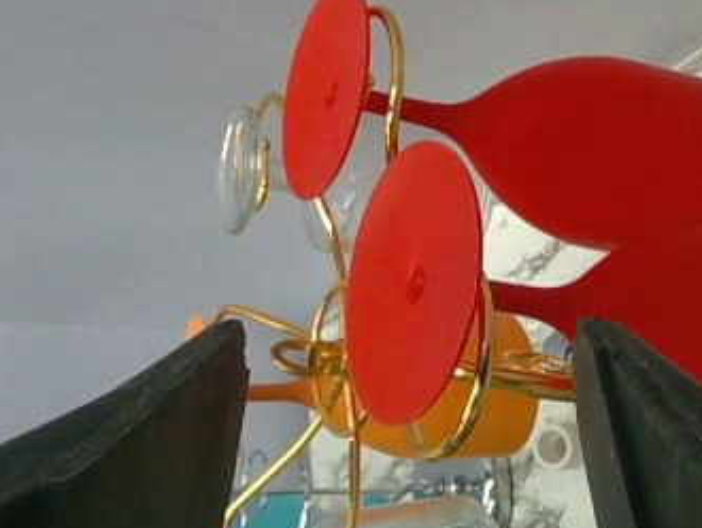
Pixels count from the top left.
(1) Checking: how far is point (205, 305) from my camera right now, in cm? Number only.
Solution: 110.1
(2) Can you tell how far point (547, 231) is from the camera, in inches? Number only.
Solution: 12.5
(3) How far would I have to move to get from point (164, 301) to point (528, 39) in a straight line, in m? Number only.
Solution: 0.640
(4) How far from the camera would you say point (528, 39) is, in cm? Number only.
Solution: 58.3
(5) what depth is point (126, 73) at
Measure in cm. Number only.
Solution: 61.3
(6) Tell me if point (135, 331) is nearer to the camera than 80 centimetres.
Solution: no
